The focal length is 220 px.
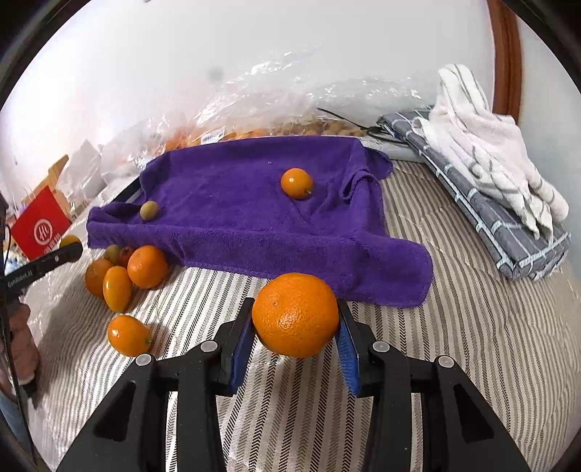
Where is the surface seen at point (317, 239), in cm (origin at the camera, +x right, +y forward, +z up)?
(1.4, 13.8, 0.5)

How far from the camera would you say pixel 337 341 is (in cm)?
9.8

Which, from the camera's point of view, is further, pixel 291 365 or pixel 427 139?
pixel 427 139

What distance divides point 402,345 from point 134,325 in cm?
17.8

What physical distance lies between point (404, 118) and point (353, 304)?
29.7cm

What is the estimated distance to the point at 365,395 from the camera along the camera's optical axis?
0.063 m

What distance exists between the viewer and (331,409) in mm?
98

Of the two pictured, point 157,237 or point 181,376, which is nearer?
point 181,376

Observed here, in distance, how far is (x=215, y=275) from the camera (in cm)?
17.5

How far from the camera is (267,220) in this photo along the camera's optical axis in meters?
0.208

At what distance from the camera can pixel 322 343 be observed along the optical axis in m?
0.093

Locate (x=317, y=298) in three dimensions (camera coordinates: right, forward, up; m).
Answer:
(0.010, 0.096, -0.023)

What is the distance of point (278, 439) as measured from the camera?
0.086m

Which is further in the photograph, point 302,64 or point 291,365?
point 302,64

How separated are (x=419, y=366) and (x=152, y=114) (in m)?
0.692

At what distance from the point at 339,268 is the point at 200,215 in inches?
6.51

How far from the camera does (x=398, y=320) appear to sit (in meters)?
0.131

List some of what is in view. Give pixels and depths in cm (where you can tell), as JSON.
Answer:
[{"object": "bed cover", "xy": [454, 345], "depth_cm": 10.9}, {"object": "deep purple terry towel", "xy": [254, 218], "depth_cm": 21.2}, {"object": "dull yellow-green round fruit", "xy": [149, 210], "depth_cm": 22.9}, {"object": "small bright orange citrus", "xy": [297, 183], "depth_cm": 21.2}, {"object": "white emblem", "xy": [40, 229]}]
